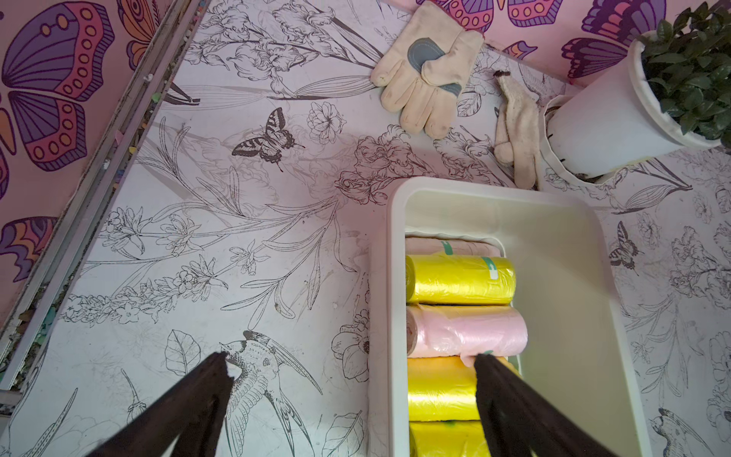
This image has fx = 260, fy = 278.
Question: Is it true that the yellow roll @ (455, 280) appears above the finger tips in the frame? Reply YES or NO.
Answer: YES

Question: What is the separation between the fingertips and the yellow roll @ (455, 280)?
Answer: 19.6cm

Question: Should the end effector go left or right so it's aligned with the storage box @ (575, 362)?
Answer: right

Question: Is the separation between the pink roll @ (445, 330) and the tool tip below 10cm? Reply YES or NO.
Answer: NO

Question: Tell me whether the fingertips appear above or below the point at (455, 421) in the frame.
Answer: above

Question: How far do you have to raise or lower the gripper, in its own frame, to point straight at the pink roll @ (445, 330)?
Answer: 10.7cm down

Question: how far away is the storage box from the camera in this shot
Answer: 24.7cm

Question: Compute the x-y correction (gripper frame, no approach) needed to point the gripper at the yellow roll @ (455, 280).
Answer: 10.4cm right and 7.8cm down

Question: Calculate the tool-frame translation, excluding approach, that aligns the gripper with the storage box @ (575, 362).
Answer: 21.4cm right and 13.5cm down

